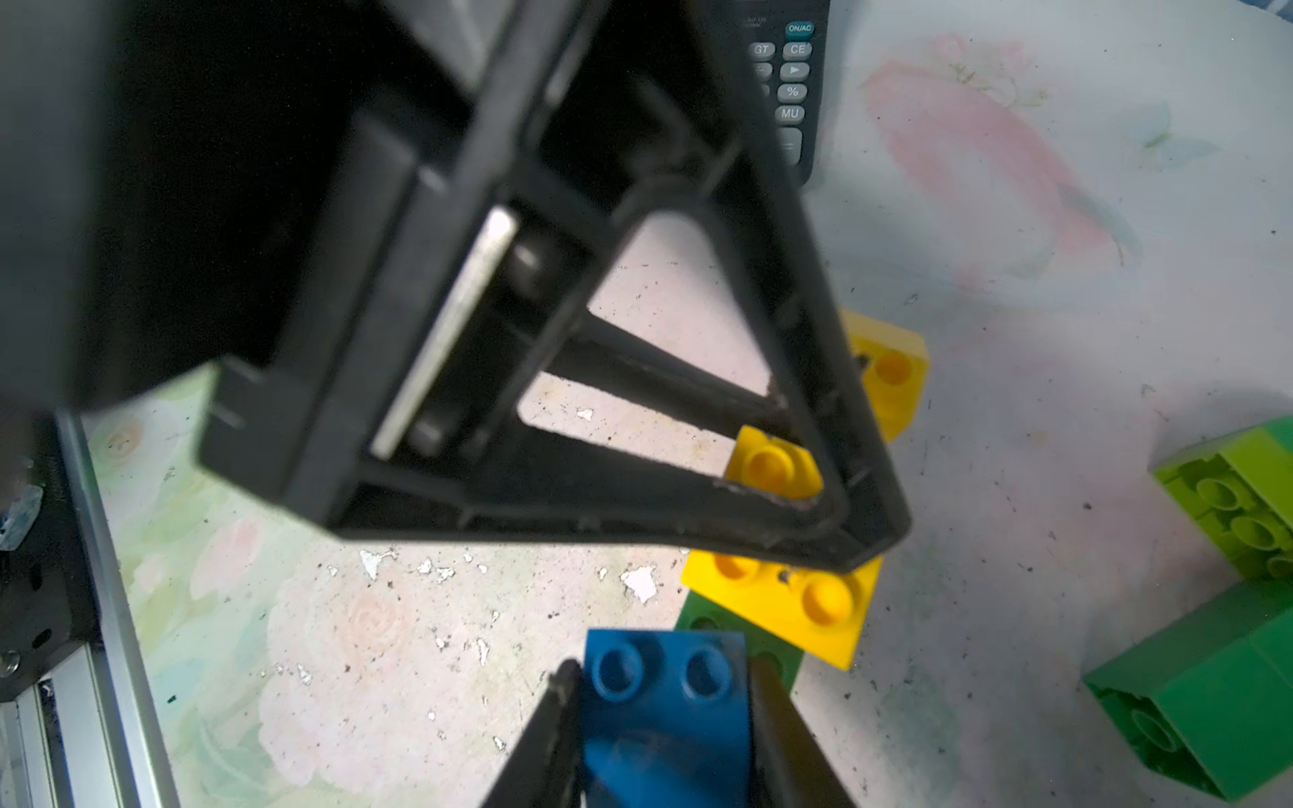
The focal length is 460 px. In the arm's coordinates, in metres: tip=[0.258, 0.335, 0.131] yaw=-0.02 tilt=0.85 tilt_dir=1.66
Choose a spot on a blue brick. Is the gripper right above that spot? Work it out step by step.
Blue brick: pixel (665, 703)
Going straight down, the gripper lands at: (656, 678)
Offset right in the picture ~ 0.004 m
Offset up in the picture ~ -0.002 m
Picture right, in the arm's axes = (cos(yaw), sin(yaw)) = (cos(-0.02), sin(-0.02)) = (1.000, -0.020)
Picture up, in the arm's axes = (-sin(yaw), cos(yaw)) = (0.020, 1.000)
Move = offset right * picture right + offset up * picture up = 0.004 * (1.000, -0.020) + (-0.002) * (0.020, 1.000) = (0.004, -0.002) m
Target = tip + move = (0.258, 0.335) + (0.004, -0.002) = (0.262, 0.333) m
Length of the move = sqrt(0.004**2 + (-0.002)**2) = 0.004 m
Lined up (within 0.02 m)? 0.004 < 0.02, so yes
